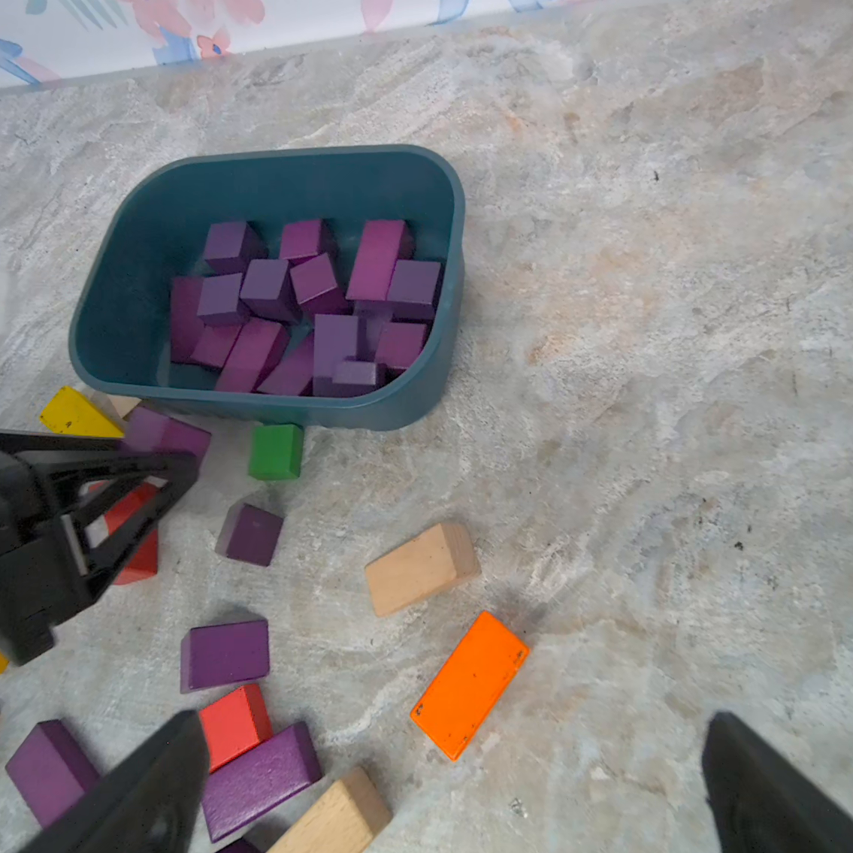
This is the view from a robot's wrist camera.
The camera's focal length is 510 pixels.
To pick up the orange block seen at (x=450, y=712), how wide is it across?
approx. 3.1 cm
